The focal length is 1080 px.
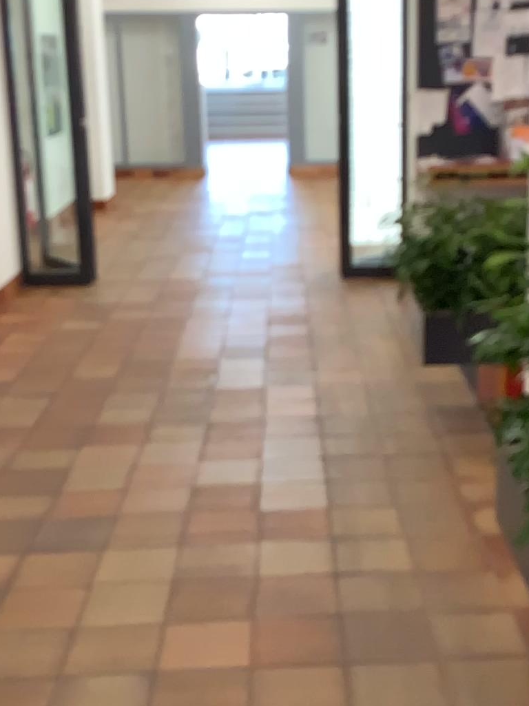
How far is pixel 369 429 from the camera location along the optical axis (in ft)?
14.9

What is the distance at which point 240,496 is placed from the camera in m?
3.99

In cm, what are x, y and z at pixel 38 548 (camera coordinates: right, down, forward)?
(-74, 64, 367)

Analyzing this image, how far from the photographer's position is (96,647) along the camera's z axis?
3074 mm

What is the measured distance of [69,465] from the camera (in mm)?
4330

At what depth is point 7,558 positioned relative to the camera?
360cm

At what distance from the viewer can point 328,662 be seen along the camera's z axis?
2936 mm

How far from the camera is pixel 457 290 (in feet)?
14.5

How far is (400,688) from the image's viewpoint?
9.21ft

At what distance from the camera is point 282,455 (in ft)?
14.2

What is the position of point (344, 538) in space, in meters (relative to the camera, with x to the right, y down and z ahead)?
(0.27, 0.62, 3.64)
